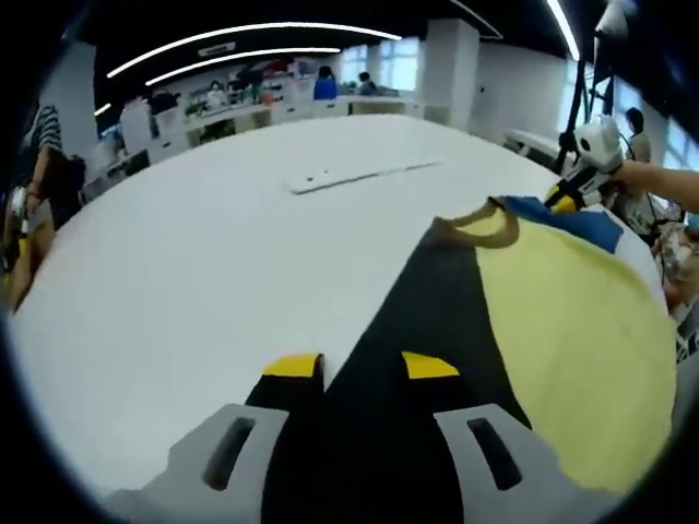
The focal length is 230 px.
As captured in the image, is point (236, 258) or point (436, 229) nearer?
point (236, 258)

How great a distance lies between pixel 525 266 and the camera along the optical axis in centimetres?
17.5

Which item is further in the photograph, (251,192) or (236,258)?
(251,192)

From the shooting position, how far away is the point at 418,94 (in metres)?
3.62

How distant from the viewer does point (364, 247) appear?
0.648ft

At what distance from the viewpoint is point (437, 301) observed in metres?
0.15

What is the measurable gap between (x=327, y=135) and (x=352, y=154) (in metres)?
0.17

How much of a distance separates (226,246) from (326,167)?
0.675ft

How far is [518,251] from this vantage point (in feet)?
0.63

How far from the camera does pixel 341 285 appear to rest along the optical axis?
0.17m

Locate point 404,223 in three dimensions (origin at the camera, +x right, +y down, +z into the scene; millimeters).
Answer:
(45, -34, 227)

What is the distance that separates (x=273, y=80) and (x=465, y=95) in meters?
4.29

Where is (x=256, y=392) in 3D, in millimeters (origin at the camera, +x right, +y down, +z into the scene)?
(-40, 53, 73)

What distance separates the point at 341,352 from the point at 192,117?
5348mm

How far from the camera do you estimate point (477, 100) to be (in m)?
3.53

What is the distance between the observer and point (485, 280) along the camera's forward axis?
16.4cm

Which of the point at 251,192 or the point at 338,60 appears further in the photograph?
the point at 338,60
